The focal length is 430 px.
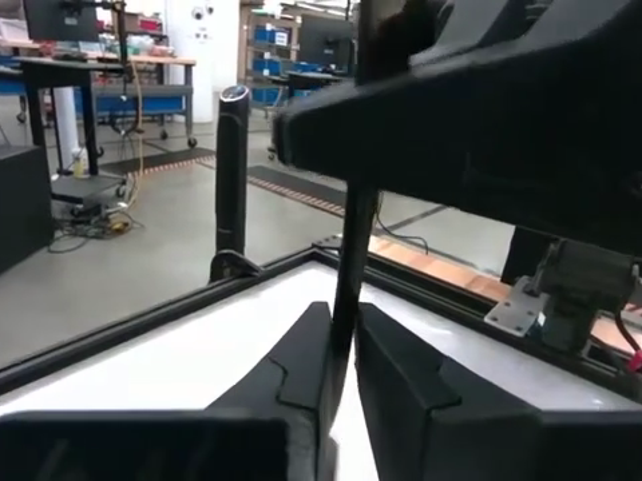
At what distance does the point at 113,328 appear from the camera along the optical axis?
1.536ft

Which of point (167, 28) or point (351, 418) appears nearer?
point (351, 418)

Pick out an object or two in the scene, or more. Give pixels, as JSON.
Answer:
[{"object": "thin dark bar", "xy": [349, 229]}]

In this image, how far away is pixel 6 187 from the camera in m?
2.102

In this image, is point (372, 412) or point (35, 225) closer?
point (372, 412)

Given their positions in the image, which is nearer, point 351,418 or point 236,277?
point 351,418

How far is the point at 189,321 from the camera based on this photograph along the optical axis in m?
0.518

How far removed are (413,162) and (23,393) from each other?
0.447 meters

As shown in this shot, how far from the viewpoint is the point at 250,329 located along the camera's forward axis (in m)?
0.517

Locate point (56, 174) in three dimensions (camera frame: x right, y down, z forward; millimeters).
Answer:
(-2015, -505, 3207)

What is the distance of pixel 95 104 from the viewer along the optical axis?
3.214 meters

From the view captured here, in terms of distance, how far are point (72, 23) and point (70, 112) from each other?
0.747 m

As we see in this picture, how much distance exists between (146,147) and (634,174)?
4773mm

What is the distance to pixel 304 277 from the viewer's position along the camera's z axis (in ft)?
2.158

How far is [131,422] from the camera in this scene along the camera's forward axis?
0.110ft

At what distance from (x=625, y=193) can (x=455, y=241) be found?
3.172m

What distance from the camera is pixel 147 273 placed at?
230.1cm

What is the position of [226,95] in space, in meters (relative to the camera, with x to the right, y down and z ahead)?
(-0.385, -0.590, 1.750)
